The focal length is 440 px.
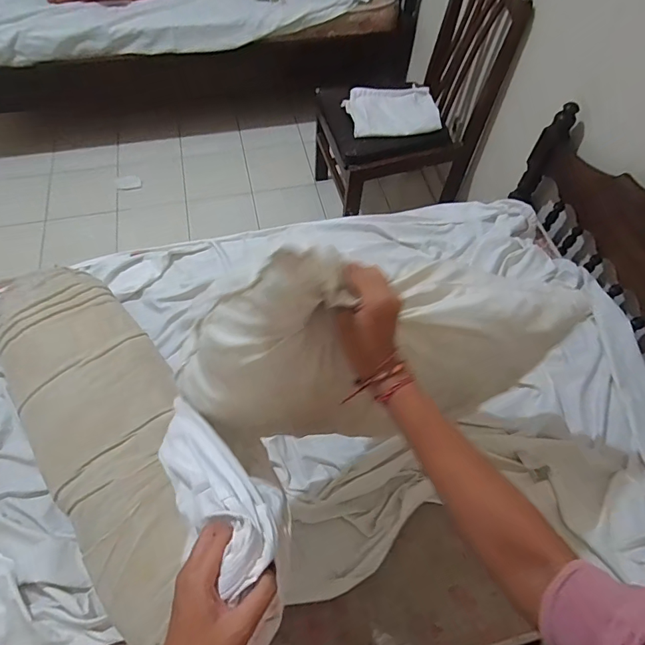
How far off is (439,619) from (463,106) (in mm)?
1639

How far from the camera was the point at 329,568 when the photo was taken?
787 mm

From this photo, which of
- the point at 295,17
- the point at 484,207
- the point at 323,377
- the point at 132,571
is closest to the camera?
the point at 323,377

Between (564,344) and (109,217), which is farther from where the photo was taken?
(109,217)

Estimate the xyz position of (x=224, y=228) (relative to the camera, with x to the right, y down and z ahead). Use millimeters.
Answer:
(-439, -422, 1950)

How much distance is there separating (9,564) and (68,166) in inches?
73.31

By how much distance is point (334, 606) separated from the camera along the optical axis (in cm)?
76.3

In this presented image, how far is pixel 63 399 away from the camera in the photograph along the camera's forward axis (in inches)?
31.59

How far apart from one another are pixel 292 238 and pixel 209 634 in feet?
3.179

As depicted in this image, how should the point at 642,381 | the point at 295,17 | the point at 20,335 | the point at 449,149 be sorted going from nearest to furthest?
the point at 20,335, the point at 642,381, the point at 449,149, the point at 295,17

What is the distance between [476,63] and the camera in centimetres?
152.2

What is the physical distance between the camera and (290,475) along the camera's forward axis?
0.888 metres

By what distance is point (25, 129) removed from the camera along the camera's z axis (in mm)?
2087

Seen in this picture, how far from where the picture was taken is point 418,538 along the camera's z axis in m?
0.825

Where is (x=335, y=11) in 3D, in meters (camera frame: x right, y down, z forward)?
(0.057, -1.362, 1.906)

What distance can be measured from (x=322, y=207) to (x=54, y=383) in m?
1.461

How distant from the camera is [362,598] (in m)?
0.776

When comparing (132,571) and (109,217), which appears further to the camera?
(109,217)

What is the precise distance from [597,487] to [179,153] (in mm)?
2169

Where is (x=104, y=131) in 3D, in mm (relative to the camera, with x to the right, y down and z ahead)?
(-1052, -923, 2101)

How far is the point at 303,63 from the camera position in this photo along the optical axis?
2.023m

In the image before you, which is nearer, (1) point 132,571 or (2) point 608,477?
(1) point 132,571

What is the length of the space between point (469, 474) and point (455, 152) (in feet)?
5.284
